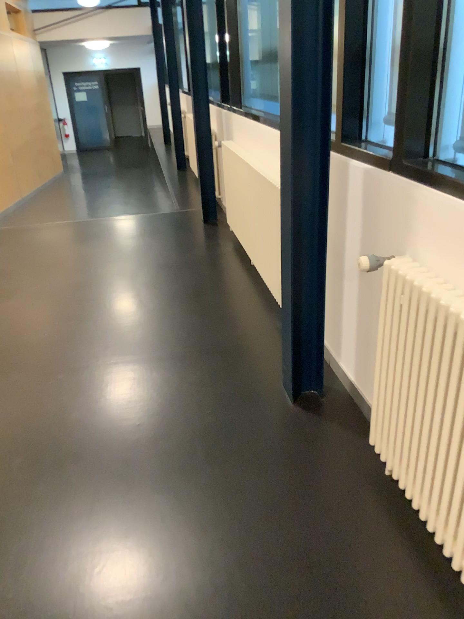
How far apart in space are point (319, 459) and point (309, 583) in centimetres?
55

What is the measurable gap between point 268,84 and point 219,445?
11.0 ft

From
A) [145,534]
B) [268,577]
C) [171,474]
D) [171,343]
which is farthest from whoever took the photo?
[171,343]

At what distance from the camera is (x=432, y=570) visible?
1565 millimetres

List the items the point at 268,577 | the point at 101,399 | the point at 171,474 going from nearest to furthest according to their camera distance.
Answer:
the point at 268,577, the point at 171,474, the point at 101,399

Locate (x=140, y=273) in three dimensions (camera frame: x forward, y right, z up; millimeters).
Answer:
(3998, -710, 231)

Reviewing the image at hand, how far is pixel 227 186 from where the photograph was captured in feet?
15.0

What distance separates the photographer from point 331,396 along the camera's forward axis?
2.39 m

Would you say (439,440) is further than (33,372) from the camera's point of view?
No

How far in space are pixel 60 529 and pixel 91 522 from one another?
4.2 inches

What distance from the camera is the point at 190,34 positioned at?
4664 millimetres

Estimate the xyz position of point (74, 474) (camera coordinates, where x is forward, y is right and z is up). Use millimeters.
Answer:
(2033, -621, -680)

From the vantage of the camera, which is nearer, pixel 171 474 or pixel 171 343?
pixel 171 474

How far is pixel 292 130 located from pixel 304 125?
50 millimetres

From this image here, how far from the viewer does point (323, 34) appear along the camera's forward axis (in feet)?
5.95

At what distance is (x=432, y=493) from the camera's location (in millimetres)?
1535

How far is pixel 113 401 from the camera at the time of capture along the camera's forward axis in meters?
2.46

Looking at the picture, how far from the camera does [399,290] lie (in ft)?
5.21

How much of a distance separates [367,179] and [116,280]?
2396 millimetres

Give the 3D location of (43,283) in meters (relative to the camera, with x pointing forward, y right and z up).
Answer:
(3.93, -1.44, 0.15)

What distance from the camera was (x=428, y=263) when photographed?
61.3 inches

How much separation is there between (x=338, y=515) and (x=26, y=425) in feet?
4.67

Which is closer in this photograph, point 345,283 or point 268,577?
point 268,577
